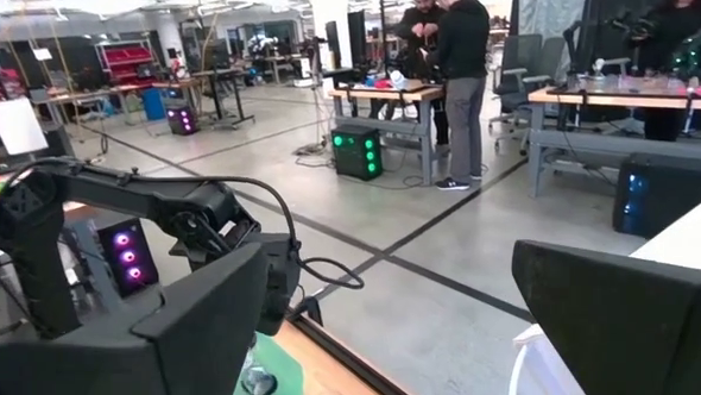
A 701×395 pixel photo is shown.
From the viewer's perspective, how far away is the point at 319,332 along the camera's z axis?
2.520ft

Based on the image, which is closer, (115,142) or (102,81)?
(102,81)

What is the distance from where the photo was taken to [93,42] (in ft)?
17.136

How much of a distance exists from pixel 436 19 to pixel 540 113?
116.0 cm

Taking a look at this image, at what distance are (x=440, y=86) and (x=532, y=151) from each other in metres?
0.985

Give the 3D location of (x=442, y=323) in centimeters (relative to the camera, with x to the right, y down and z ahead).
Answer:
(46.8, 63.6, 195.2)

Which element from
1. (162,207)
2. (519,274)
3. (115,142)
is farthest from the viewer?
(115,142)

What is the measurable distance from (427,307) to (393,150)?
2.559 metres

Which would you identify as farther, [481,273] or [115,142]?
[115,142]

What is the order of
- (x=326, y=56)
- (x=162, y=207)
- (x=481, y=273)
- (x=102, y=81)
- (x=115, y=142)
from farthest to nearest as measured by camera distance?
(x=115, y=142) → (x=102, y=81) → (x=326, y=56) → (x=481, y=273) → (x=162, y=207)

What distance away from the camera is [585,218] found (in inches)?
106.81

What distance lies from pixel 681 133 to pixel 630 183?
1.531 ft

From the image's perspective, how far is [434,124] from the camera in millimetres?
3720

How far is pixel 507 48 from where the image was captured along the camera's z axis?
166.43 inches

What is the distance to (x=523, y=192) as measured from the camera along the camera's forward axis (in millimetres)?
3245

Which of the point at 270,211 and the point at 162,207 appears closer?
the point at 162,207

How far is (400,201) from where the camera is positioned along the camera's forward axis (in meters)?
3.355

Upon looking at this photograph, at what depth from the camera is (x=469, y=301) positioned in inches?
81.80

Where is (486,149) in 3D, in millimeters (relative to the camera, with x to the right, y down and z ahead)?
(1550, -548, 4344)

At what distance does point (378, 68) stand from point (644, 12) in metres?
2.257

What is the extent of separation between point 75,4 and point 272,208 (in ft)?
13.256

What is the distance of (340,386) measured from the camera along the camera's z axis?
664 mm

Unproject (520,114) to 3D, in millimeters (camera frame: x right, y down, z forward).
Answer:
(1951, -945, 4343)
